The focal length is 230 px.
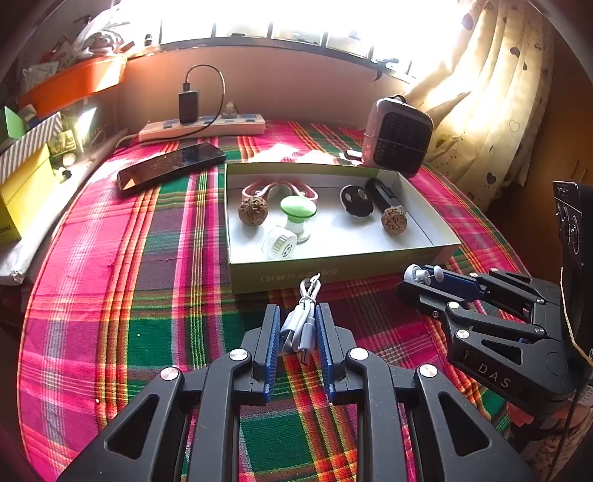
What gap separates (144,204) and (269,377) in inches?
9.59

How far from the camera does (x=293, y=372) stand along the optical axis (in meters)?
0.136

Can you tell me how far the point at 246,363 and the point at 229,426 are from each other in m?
0.029

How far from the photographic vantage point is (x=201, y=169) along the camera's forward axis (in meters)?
0.281

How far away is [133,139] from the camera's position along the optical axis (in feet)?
1.119

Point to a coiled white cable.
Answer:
(302, 315)

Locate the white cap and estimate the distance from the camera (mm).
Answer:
[279,243], 174 mm

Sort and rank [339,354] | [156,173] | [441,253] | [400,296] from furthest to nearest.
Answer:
[156,173] > [441,253] > [400,296] > [339,354]

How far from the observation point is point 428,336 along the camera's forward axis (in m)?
0.167

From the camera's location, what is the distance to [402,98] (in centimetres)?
31.6

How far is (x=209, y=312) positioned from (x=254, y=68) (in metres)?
0.555

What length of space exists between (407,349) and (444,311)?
5.9cm

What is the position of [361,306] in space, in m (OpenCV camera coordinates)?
(0.053, 0.044, 0.179)

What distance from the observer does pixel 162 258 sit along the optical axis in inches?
6.97

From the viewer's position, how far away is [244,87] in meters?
0.446

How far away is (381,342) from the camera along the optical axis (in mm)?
159

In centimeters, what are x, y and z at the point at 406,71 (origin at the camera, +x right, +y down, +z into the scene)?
(33.0, -54.4, 46.7)

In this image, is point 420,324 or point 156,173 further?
point 156,173

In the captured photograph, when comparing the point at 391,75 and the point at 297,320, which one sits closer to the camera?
the point at 297,320
